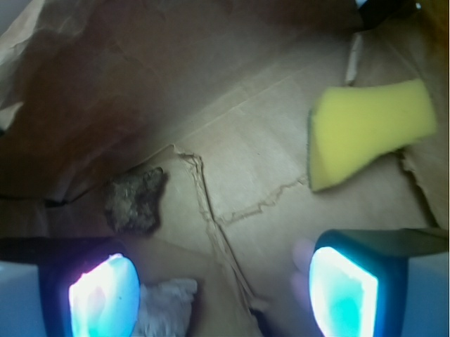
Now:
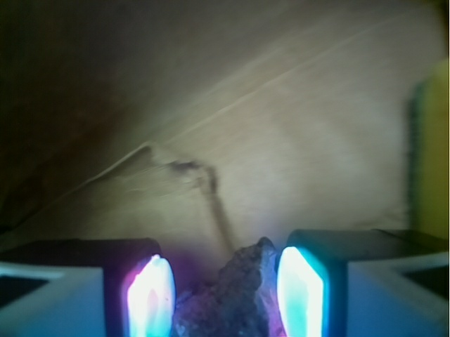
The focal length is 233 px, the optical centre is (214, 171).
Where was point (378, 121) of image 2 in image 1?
[294, 129]
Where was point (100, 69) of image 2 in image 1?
[135, 102]
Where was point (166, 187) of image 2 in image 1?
[175, 170]
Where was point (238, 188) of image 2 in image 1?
[217, 169]
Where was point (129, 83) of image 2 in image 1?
[151, 109]
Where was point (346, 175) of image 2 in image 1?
[276, 160]
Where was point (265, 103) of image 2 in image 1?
[232, 120]
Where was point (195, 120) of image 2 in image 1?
[191, 130]
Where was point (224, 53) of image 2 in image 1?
[207, 90]
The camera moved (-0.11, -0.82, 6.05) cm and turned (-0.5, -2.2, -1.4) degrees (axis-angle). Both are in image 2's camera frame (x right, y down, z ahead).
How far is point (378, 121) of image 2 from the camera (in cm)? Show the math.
In image 1: (294, 129)
Lens distortion: too large to triangulate
Depth ≈ 7.4 cm
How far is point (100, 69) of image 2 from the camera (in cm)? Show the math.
In image 1: (135, 102)
Lens distortion: small
Corrected for the turn = (135, 102) rotated by (0.5, 2.2, 1.4) degrees = (146, 99)
Parallax in x = 146 - 100 = 46 px
Pixels from centre = 146 - 214 = -68 px
Depth = (focal length * move right - pixels from centre * move ahead) / parallax = (233 * (-0.11) - (-68) * 6.05) / 46 = (-25.63 - (-411.4)) / 46 = 385.77 / 46 = 8.4 cm
